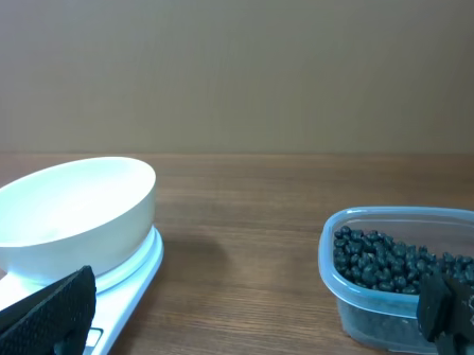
Looking at the image, is the white bowl near (65, 220) situated on the gripper's left or right?

Left

Looking at the image, is the white scale near (123, 282) situated on the gripper's left or right?

Left

Along the gripper's forward direction, how far do the fingertips have left to the white bowl near (65, 220)?

25 cm

What depth does the camera see the white scale near (123, 282) at?

33 cm

